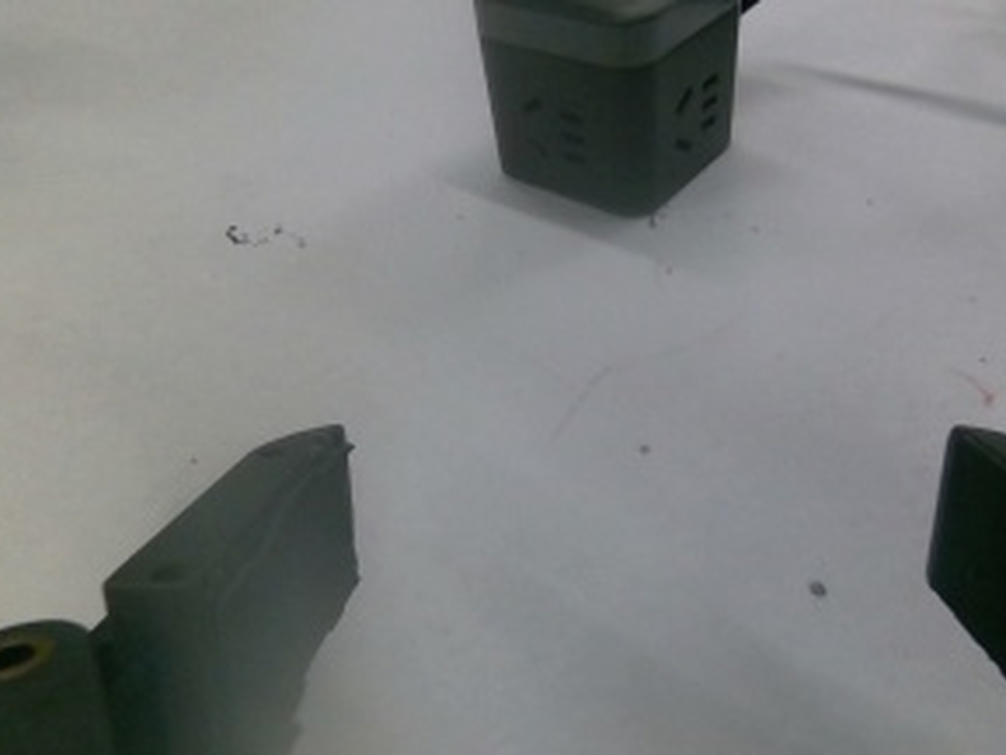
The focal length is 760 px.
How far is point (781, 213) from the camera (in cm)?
21.9
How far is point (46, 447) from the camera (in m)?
0.183
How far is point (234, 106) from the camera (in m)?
0.299
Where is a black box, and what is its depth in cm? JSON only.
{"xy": [607, 67], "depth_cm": 19.2}
